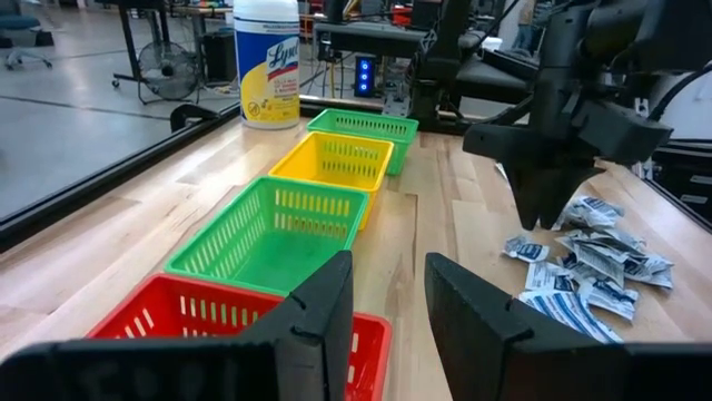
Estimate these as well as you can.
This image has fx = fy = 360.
Seen from the camera, the point at (364, 369) lies at a depth of 213 millimeters.
Looking at the point at (475, 228) and the point at (623, 340), what sits nearer the lens is the point at (623, 340).
The difference in camera distance, the point at (171, 76) minus the point at (63, 335), is 2717 millimeters.
The estimated distance from the point at (623, 340) to the point at (429, 117) is 517 millimeters.
The distance separating the point at (63, 335) and the point at (488, 186) is roughly 496 millimeters.
Between the point at (429, 117) and the point at (488, 186), the one that lies farther from the camera is the point at (429, 117).
